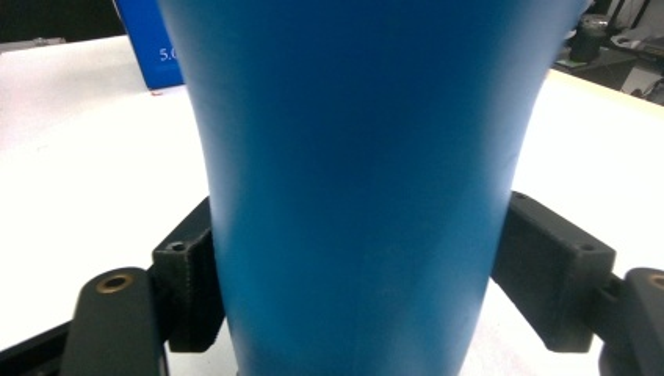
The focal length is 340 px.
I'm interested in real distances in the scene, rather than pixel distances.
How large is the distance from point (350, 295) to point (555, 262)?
0.155 feet

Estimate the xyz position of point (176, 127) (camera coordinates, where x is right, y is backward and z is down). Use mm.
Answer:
(-119, -262, -47)

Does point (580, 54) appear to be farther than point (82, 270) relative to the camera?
Yes

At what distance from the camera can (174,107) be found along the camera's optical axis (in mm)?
289

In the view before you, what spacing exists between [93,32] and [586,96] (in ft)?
5.961

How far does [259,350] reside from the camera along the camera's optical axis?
0.211ft

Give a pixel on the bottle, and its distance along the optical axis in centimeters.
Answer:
[360,180], 4.3 centimeters

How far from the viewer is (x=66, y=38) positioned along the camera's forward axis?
4.714 feet

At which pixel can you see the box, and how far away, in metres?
(147,47), 0.295 metres

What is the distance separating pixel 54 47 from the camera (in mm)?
415

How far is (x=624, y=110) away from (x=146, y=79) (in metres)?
0.419

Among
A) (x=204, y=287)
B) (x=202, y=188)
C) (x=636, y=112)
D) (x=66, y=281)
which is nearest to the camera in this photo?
(x=204, y=287)

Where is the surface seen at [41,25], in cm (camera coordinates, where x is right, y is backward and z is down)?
(-118.6, -138.7, -66.9)

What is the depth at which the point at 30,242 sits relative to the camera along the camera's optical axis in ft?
0.564

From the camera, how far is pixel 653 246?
6.66 inches

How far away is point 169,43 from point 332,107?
31.8cm

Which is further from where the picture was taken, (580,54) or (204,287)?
(580,54)

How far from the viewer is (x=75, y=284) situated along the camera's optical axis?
15.2 cm

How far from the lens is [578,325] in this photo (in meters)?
0.069
